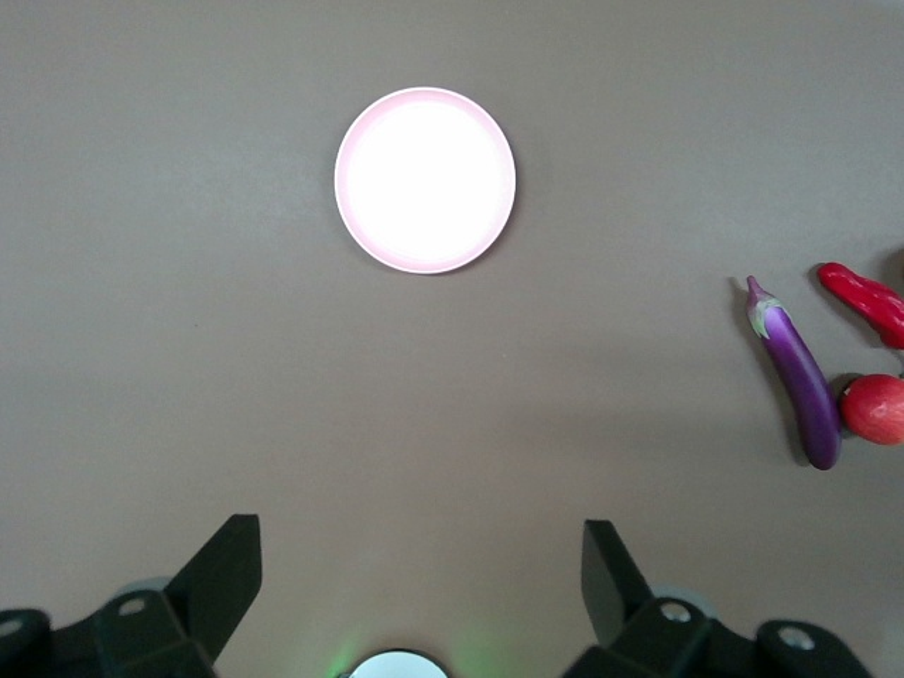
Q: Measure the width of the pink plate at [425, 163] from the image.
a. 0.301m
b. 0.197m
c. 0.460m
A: b.
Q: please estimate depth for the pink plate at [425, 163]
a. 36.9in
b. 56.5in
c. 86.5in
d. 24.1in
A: d.
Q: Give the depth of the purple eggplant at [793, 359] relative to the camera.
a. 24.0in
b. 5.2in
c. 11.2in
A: a.
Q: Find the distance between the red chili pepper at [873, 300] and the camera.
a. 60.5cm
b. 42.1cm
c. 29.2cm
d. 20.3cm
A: a.
